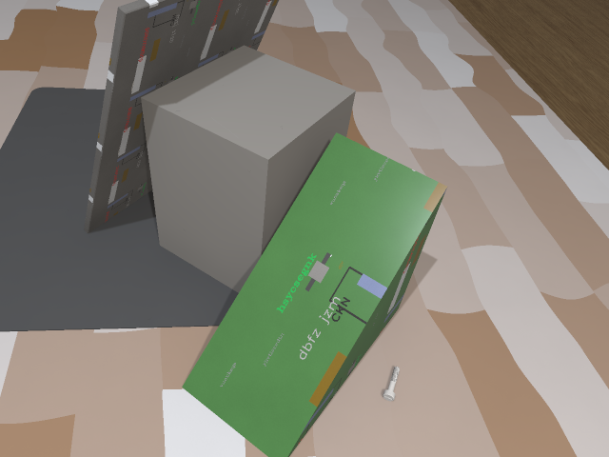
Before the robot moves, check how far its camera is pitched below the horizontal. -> around 44°
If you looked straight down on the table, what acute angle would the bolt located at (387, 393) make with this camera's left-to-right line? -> around 69°
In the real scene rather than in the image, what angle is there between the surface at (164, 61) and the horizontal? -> around 68°
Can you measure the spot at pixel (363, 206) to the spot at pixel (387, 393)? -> around 12.2 centimeters
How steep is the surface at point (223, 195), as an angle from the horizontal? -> around 90°
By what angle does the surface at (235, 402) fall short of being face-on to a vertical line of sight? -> around 39°
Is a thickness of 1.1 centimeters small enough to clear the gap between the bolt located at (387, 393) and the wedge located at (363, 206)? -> yep
